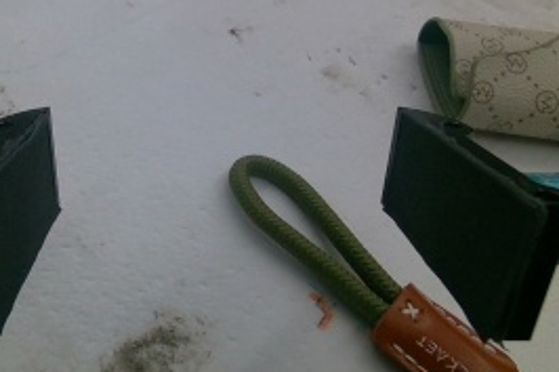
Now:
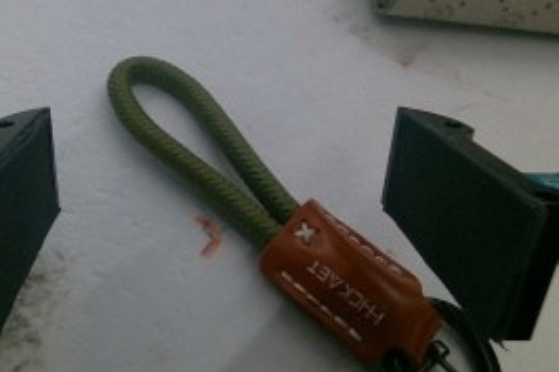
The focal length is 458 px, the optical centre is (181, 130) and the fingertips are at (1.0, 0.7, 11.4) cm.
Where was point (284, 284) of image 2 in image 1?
[397, 355]
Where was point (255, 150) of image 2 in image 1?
[358, 238]
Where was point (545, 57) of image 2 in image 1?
out of view
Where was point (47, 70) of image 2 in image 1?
[174, 162]
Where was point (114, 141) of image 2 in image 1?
[235, 225]
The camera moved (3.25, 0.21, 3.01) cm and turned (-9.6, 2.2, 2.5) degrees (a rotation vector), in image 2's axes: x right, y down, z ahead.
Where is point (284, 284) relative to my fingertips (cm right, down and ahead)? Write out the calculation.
Same point in image 1: (397, 355)
Lens distortion: small
With the camera's turn undone = (397, 355) rotated by (9.6, -2.2, -2.5) degrees = (371, 255)
Disparity in x = 371 − 284 = 87 px
Pixels from centre = 371 − 181 = 190 px
Depth = (focal length × move right − pixels from centre × move ahead) ÷ disparity = (458 × 3.25 − 190 × 3.01) ÷ 87 = (1488.5 − 571.9) ÷ 87 = 916.6 ÷ 87 = 10.5 cm
Right of the camera = (x − centre x) × depth ÷ focal length = (284 − 181) × 10.5 ÷ 458 = 2.4 cm
Down from the camera = (y − centre y) × depth ÷ focal length = (284 − 130) × 10.5 ÷ 458 = 3.5 cm
From the fingertips = (right, down, depth) − fingertips = (2.4, 3.5, 10.5) − (1.0, 0.7, 11.4) = (1.4, 2.8, -0.9) cm
Between the fingers? no
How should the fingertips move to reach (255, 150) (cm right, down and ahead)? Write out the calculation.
Same point in image 1: (358, 238)
Lens distortion: small
With the camera's turn undone = (358, 238) rotated by (9.6, -2.2, -2.5) degrees = (337, 151)
Disparity in x = 337 − 255 = 82 px
Pixels from centre = 337 − 181 = 156 px
Depth = (focal length × move right − pixels from centre × move ahead) ÷ disparity = (458 × 3.25 − 156 × 3.01) ÷ 82 = (1488.5 − 469.56) ÷ 82 = 1018.94 ÷ 82 = 12.4 cm
Right of the camera = (x − centre x) × depth ÷ focal length = (255 − 181) × 12.4 ÷ 458 = 2.0 cm
Down from the camera = (y − centre y) × depth ÷ focal length = (150 − 130) × 12.4 ÷ 458 = 0.5 cm
From the fingertips = (right, down, depth) − fingertips = (2.0, 0.5, 12.4) − (1.0, 0.7, 11.4) = (1.0, -0.2, 1.0) cm
Between the fingers? maybe
